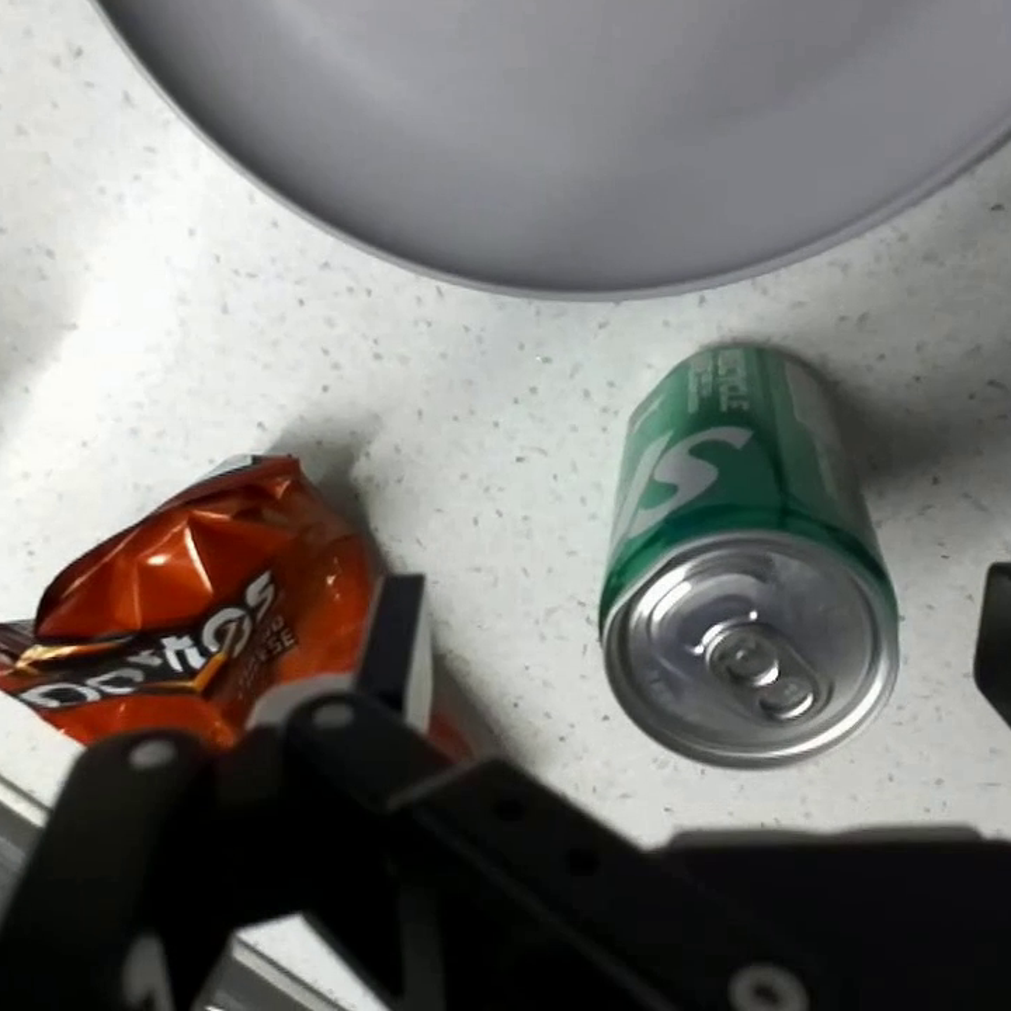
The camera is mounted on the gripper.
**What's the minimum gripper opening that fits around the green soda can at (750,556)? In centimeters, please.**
Approx. 5.3cm.

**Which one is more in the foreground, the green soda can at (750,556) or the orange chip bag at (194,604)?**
The green soda can.

